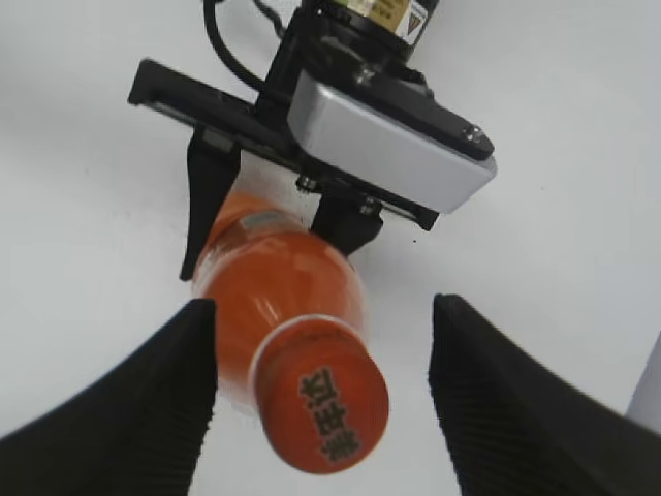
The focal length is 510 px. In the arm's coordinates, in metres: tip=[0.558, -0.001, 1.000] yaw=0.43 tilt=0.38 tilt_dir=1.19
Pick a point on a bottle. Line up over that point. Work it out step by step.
Bottle: at (294, 361)
Going straight down, the gripper lands at: (328, 335)
Offset right in the picture ≈ -0.011 m
Offset up in the picture ≈ 0.000 m
Picture right, in the arm's axes = (cos(yaw), sin(yaw)) = (cos(0.43), sin(0.43)) = (0.909, 0.417)
Picture up, in the arm's axes = (-sin(yaw), cos(yaw)) = (-0.417, 0.909)
Move = offset right · picture right + offset up · picture up = -0.011 · (0.909, 0.417) + 0.000 · (-0.417, 0.909) = (-0.010, -0.005) m
New position = tip + move = (0.558, -0.001) + (-0.010, -0.005) = (0.548, -0.006) m
Distance to move = √((-0.010)² + (-0.005)²) = 0.011 m
Lined up before moving (within 0.02 m)? 0.011 < 0.02, so yes
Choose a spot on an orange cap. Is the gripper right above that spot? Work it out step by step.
Orange cap: at (320, 386)
Going straight down, the gripper lands at: (328, 335)
Offset right in the picture ≈ -0.006 m
Offset up in the picture ≈ -0.006 m
Picture right, in the arm's axes = (cos(yaw), sin(yaw)) = (cos(0.43), sin(0.43)) = (0.909, 0.417)
Picture up, in the arm's axes = (-sin(yaw), cos(yaw)) = (-0.417, 0.909)
Move = offset right · picture right + offset up · picture up = -0.006 · (0.909, 0.417) + (-0.006) · (-0.417, 0.909) = (-0.003, -0.008) m
New position = tip + move = (0.558, -0.001) + (-0.003, -0.008) = (0.555, -0.009) m
Distance to move = √((-0.003)² + (-0.008)²) = 0.009 m
Lined up (within 0.02 m)? 0.009 < 0.02, so yes
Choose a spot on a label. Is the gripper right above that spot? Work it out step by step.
Label: at (405, 18)
Going straight down, the gripper lands at: (328, 335)
Offset right in the picture ≈ 0.060 m
Offset up in the picture ≈ 0.095 m
Picture right, in the arm's axes = (cos(yaw), sin(yaw)) = (cos(0.43), sin(0.43)) = (0.909, 0.417)
Picture up, in the arm's axes = (-sin(yaw), cos(yaw)) = (-0.417, 0.909)
Move = offset right · picture right + offset up · picture up = 0.060 · (0.909, 0.417) + 0.095 · (-0.417, 0.909) = (0.015, 0.111) m
New position = tip + move = (0.558, -0.001) + (0.015, 0.111) = (0.573, 0.110) m
Distance to move = √(0.015² + 0.111²) = 0.112 m
Lined up (within 0.02 m)? 0.112 ≥ 0.02, so no
